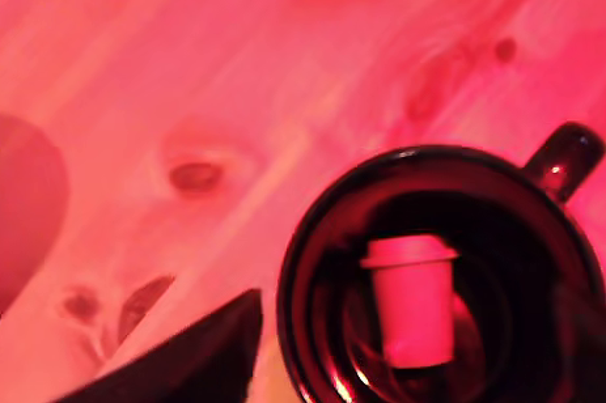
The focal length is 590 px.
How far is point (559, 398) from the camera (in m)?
0.147
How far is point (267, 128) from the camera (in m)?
0.263
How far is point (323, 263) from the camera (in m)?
0.171
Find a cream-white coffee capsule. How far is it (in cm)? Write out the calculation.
Pixel: (410, 298)
Edge pixels: (406, 236), (422, 367)
Size in pixels = √((422 − 406)² + (367 − 236)²) = 132 px
Physical size ≈ 4.1 cm
Depth = focal length × physical size ÷ size in pixels = 590 × 4.1 ÷ 132 = 18.3 cm
